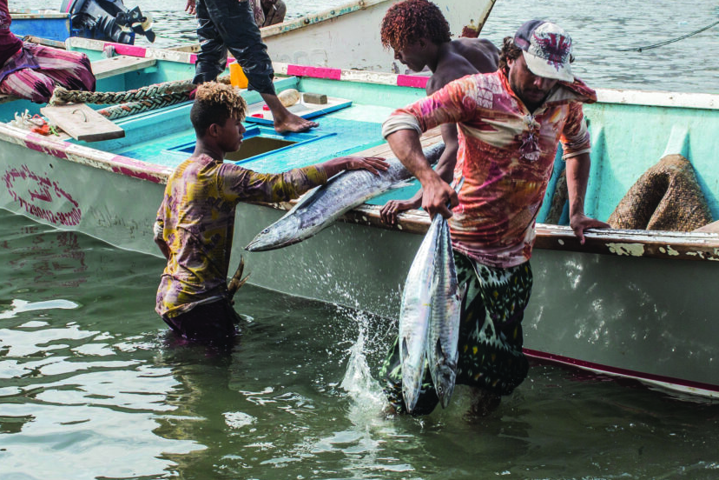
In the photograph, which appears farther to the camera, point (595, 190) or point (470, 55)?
point (595, 190)

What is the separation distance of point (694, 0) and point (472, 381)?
42419 millimetres

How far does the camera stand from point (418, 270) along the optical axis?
4.49 metres

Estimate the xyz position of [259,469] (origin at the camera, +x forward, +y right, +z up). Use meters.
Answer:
(4.76, -0.44, -1.00)

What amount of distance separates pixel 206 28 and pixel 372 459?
4382mm

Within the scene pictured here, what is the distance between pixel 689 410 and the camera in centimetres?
516

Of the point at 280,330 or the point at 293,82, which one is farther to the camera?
the point at 293,82

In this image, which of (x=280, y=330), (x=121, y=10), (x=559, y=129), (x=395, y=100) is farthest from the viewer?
(x=121, y=10)

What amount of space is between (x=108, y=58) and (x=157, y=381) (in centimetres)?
652

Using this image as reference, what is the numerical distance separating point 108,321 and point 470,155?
3183mm

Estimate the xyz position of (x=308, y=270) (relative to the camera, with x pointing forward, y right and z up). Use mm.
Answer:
(6688, -315, -182)

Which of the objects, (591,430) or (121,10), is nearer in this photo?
(591,430)

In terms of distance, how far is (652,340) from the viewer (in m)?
5.19

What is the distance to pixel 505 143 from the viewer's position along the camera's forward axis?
14.2 feet

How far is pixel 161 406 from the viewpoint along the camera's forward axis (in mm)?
5440

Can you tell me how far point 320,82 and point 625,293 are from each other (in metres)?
4.92

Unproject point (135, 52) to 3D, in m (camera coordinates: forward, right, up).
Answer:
(11.39, -2.40, 2.02)

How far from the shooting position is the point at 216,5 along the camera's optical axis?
25.4 feet

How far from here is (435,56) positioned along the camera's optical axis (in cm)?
516

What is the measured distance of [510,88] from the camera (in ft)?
14.2

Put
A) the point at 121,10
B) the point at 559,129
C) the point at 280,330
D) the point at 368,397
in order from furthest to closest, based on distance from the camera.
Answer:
the point at 121,10
the point at 280,330
the point at 368,397
the point at 559,129

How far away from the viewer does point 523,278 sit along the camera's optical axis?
4618 mm

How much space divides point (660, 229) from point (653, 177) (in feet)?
1.08
